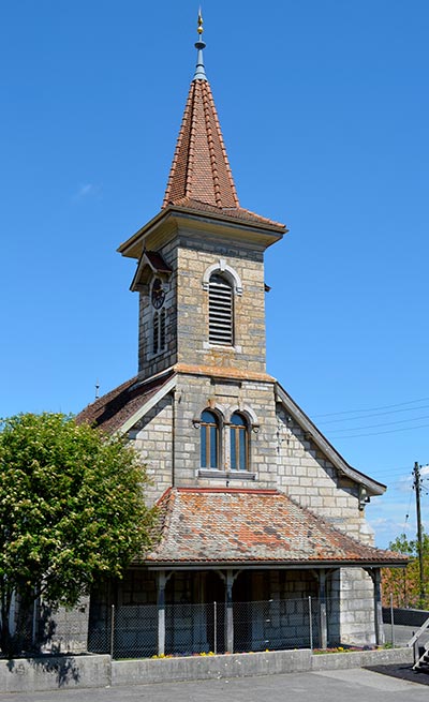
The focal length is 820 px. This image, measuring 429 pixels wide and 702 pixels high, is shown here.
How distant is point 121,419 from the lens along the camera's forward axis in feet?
79.8

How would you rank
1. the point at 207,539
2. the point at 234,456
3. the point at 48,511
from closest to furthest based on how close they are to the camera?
the point at 48,511 → the point at 207,539 → the point at 234,456

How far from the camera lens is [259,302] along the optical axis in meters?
27.4

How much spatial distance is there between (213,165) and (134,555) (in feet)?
47.4

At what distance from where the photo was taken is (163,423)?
24.4m

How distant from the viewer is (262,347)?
26969mm

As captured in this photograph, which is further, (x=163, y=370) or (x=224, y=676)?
(x=163, y=370)

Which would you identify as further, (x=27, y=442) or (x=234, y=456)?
(x=234, y=456)

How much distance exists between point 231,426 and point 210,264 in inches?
207

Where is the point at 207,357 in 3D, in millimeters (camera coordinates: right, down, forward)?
(-219, 203, 25844)

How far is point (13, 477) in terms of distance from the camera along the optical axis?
59.0 feet

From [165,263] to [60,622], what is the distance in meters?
11.5

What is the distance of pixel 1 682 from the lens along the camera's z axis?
56.3 ft

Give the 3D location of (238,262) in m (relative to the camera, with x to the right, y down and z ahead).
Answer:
(0.80, -2.94, 27.12)

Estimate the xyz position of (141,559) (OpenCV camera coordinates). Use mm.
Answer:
(-1746, 4970, 19516)

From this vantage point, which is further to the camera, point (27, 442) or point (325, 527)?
point (325, 527)

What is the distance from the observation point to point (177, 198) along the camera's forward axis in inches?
1081

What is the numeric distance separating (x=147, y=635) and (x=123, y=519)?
14.8ft

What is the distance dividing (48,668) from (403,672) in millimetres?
8792

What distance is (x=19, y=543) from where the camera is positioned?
17250 mm

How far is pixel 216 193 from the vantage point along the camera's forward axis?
90.5ft

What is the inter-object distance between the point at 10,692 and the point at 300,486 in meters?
11.9

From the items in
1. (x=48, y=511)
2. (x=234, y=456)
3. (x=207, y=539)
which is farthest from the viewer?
(x=234, y=456)
